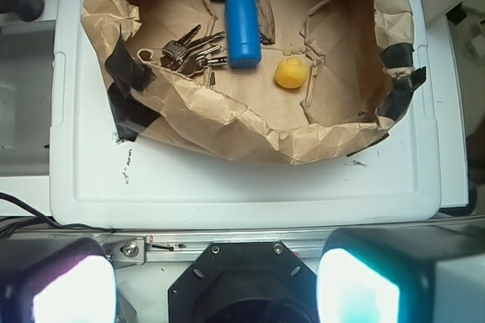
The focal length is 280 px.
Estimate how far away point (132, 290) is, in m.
0.28
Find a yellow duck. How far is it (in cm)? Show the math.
Position in the image: (290, 72)
Edge pixels: (275, 72), (309, 72)
Size in pixels = 309 - 275 = 34 px
True size ≈ 3.4 cm
Distance = focal length × true size / size in pixels = 280 × 3.4 / 34 = 28.0 cm
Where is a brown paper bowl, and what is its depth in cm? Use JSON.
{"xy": [205, 114], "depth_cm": 18.2}
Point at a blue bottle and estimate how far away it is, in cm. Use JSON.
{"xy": [243, 14], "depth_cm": 27.2}
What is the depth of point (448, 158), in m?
0.28
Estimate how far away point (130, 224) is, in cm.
28.2
